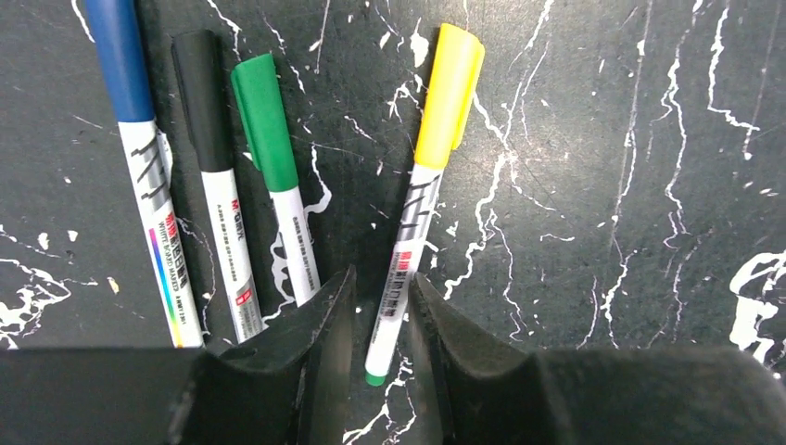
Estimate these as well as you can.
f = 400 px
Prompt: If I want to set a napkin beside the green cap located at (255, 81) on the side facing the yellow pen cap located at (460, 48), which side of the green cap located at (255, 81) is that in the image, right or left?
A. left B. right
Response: B

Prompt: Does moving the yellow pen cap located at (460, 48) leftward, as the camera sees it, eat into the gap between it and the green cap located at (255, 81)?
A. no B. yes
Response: B

